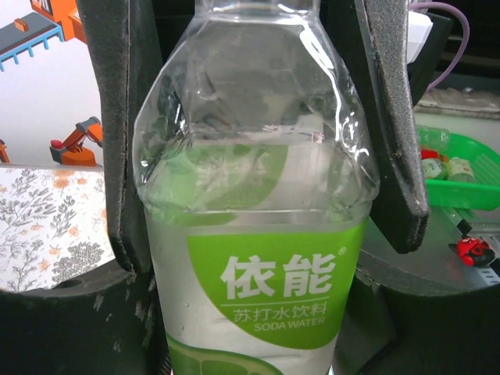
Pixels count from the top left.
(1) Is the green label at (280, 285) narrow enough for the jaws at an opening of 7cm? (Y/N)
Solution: Y
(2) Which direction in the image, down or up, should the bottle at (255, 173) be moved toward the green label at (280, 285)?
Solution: down
